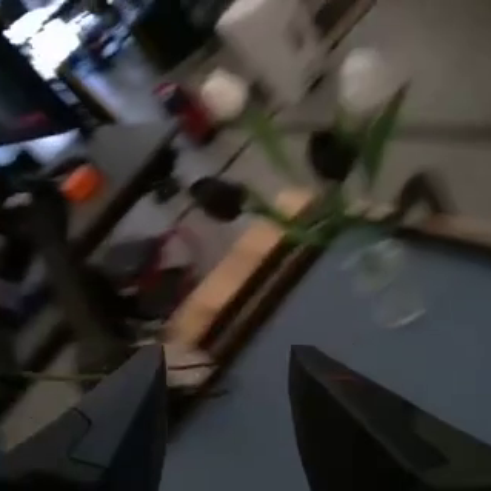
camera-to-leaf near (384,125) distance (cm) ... 39.8
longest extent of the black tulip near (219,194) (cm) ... 4.3
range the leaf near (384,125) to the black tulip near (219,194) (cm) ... 14.3
